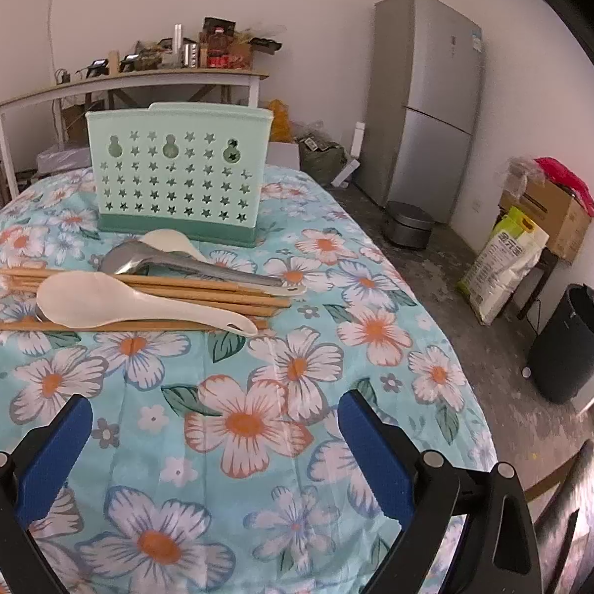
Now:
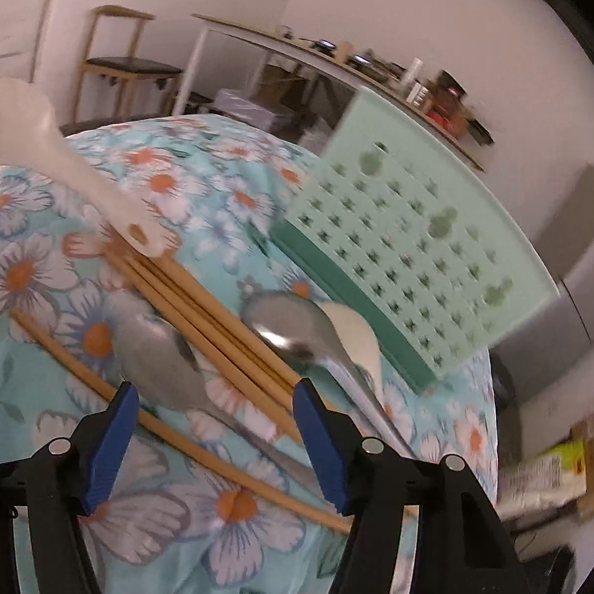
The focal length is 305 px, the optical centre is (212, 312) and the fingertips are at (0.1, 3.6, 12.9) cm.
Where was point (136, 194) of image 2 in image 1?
[11, 255]
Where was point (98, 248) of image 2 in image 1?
[7, 291]
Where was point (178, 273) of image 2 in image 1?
[52, 273]
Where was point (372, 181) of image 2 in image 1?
[123, 158]
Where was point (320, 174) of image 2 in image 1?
[99, 176]
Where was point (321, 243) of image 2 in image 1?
[125, 210]
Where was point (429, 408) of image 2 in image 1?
[264, 249]
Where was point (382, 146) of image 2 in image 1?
[114, 136]
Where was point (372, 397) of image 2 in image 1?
[195, 262]
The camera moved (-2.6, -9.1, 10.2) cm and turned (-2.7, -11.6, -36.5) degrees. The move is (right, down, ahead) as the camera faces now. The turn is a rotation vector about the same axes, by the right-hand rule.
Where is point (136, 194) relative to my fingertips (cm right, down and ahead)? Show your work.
In image 1: (11, 255)
Lens distortion: too large to triangulate
Depth by eye ≈ 19.0 cm
Right of the camera ≈ -5.1 cm
Down from the camera ≈ -8.0 cm
From the fingertips = (right, down, depth) - fingertips = (-5.1, -8.0, 19.0) - (0.1, 3.6, 12.9) = (-5.2, -11.6, 6.1) cm
Between the fingers? no
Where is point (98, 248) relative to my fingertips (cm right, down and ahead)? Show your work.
In image 1: (7, 291)
Lens distortion: too large to triangulate
Depth by eye ≈ 16.3 cm
Right of the camera ≈ -6.5 cm
Down from the camera ≈ -3.7 cm
From the fingertips = (right, down, depth) - fingertips = (-6.5, -3.7, 16.3) - (0.1, 3.6, 12.9) = (-6.6, -7.3, 3.4) cm
Between the fingers? no
